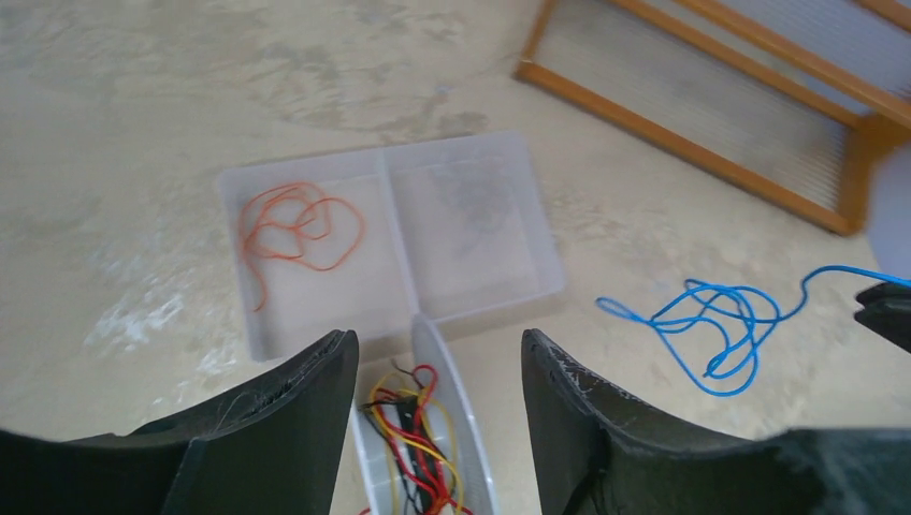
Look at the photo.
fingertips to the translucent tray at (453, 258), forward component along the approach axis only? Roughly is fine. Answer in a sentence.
Depth-wise, along the approach, the translucent tray at (453, 258) lies in front of the fingers by 10in.

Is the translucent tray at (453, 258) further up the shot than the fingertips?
Yes.

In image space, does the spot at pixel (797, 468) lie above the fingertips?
No.

